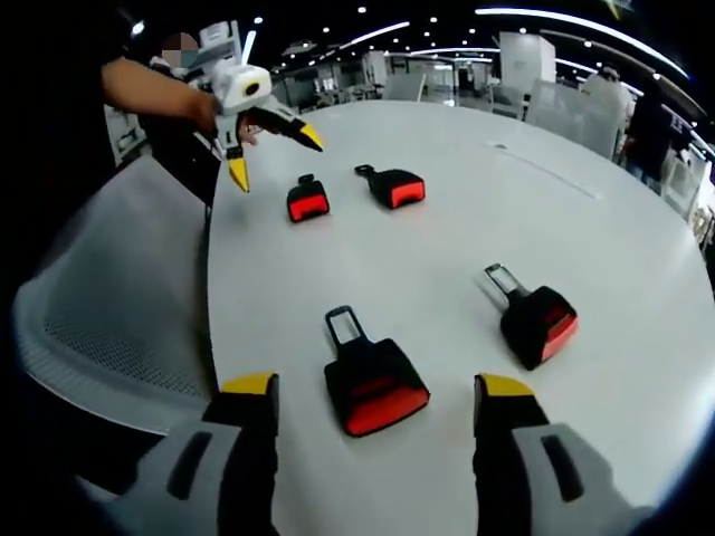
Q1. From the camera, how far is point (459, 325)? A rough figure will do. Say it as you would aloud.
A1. Six inches.

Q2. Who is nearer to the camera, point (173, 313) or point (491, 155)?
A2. Point (173, 313).

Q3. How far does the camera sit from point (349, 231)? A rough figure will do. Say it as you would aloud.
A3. Ten inches.

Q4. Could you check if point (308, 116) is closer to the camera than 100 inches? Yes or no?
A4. Yes.

